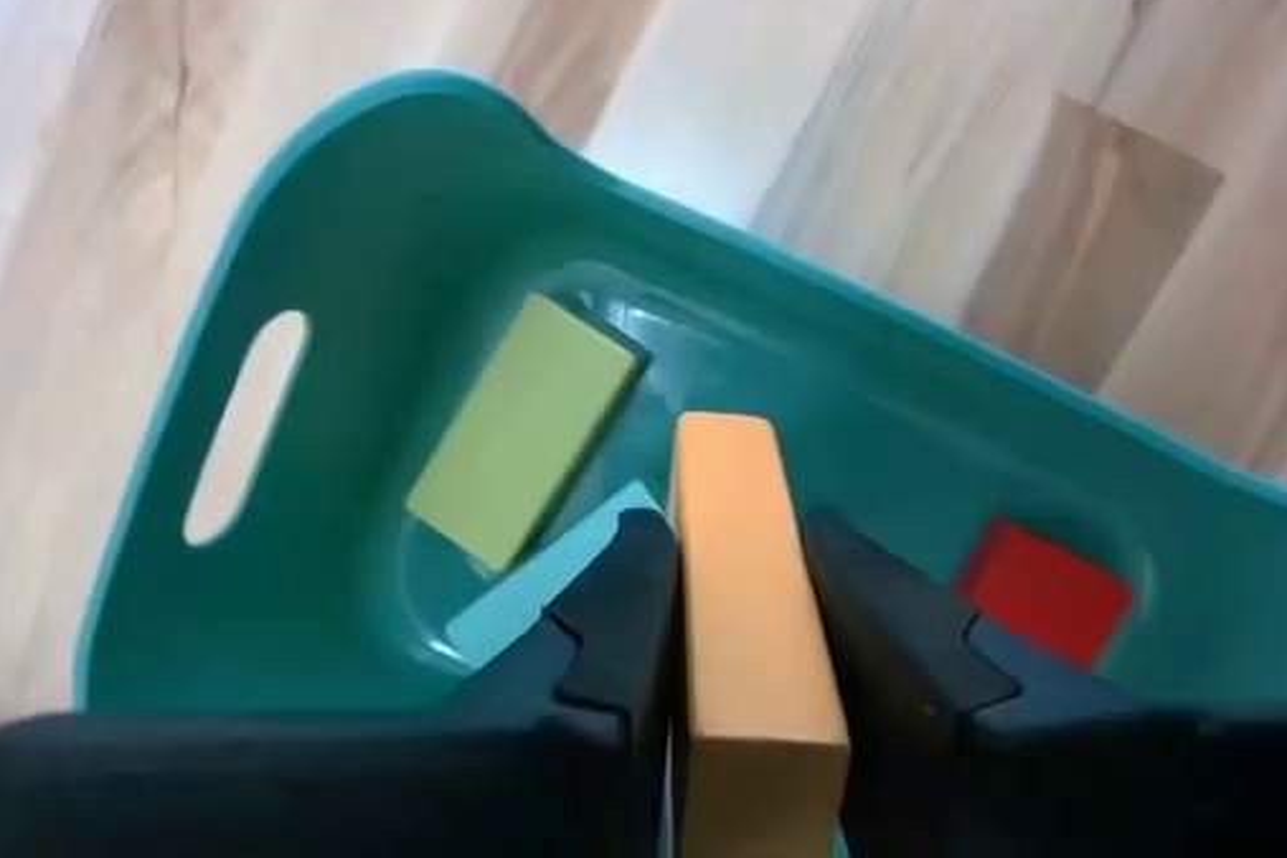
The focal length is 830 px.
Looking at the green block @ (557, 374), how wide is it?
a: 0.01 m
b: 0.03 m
b

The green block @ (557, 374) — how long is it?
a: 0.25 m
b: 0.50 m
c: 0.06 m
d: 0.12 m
c

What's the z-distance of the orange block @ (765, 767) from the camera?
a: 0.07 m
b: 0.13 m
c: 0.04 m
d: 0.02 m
a

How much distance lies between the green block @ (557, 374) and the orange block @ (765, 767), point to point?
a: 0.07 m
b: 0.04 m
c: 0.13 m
c

